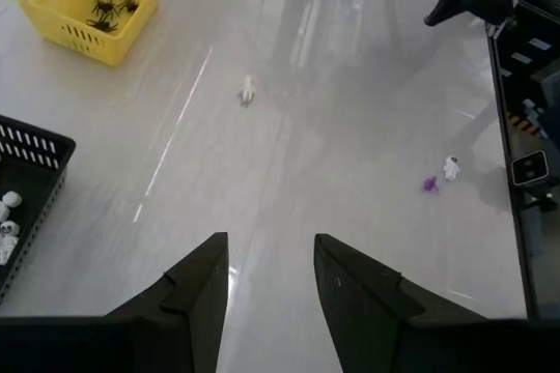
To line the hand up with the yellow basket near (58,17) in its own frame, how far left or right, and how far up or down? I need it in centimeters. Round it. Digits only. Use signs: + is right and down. -19, -10
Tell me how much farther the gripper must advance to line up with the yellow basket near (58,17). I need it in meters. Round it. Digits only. 0.26
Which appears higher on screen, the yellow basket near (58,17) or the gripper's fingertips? the yellow basket near (58,17)
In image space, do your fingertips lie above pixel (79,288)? yes
